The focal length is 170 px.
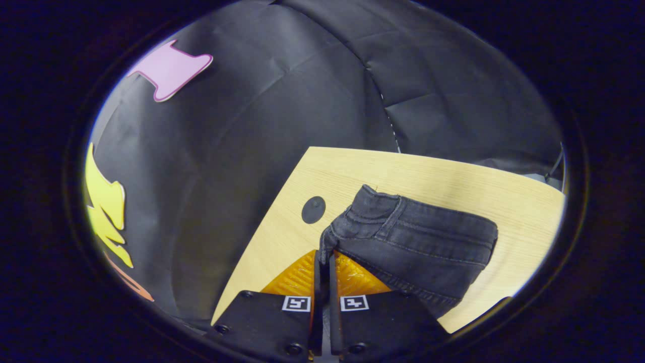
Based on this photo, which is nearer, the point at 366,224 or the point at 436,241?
the point at 436,241

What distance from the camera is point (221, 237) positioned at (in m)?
0.325

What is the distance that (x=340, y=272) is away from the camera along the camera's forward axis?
0.338ft

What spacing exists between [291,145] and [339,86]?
0.810ft

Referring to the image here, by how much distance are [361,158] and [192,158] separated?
12.94 inches

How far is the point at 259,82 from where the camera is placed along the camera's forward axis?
0.968 feet

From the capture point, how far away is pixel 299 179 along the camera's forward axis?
363 mm

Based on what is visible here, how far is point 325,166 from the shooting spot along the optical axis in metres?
0.328

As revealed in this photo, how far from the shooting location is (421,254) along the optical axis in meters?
0.117

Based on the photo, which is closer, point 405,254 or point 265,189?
point 405,254

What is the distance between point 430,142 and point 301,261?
0.770 m

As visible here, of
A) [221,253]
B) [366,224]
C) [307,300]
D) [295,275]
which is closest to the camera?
[307,300]

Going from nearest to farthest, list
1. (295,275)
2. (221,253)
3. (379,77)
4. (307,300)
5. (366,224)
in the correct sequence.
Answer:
(307,300)
(295,275)
(366,224)
(221,253)
(379,77)

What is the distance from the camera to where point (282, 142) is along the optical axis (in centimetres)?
38.8

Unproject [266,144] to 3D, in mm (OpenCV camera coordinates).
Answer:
(-138, -111, 362)

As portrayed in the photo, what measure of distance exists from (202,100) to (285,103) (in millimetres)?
211

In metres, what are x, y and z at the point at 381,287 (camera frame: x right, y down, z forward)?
(0.036, 0.072, 0.077)

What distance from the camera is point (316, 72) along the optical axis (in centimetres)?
34.3

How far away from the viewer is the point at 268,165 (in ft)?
1.244

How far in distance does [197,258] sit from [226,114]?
0.391m

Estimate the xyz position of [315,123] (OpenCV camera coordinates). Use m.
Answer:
(-0.023, -0.193, 0.416)

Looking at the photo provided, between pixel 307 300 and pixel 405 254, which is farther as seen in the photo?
pixel 405 254

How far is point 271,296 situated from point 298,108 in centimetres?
43.5
